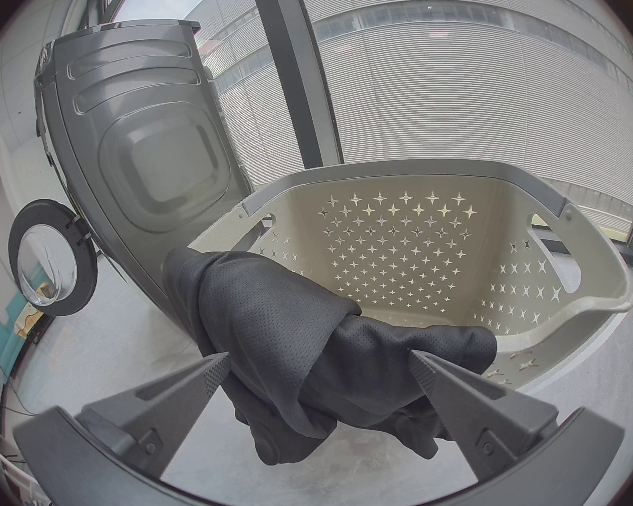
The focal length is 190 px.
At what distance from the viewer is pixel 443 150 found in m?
0.490

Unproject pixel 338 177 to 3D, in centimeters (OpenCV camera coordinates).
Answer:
(3.6, -12.1, 29.6)

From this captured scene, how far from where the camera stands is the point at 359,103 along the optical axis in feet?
1.650

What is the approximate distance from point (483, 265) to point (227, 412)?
0.586 metres

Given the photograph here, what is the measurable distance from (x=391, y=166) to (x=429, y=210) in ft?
0.291

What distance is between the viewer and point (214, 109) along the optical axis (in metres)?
0.383

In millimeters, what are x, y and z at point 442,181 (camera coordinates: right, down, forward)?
(176, -100, 229)

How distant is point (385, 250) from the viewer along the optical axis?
0.340 meters

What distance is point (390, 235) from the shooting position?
0.318 metres

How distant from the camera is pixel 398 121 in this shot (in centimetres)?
49.6

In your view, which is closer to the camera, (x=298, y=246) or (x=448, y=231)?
(x=448, y=231)

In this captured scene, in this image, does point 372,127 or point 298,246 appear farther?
point 372,127

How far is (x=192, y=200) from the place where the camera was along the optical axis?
1.236 ft

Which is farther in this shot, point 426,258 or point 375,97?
point 375,97

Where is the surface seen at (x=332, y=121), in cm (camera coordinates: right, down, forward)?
(5.5, -44.2, 56.9)

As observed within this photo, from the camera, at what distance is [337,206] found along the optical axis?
1.054 ft

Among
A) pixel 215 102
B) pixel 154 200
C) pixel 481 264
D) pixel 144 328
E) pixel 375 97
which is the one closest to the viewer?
pixel 481 264

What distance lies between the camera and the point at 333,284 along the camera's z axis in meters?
0.435

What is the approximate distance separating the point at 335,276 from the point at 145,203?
1.379 feet

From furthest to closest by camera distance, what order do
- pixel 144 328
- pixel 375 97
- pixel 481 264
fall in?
pixel 144 328 → pixel 375 97 → pixel 481 264

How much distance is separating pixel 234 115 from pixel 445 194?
838mm

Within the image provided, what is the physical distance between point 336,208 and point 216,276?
250 millimetres

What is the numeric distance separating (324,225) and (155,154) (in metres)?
0.372
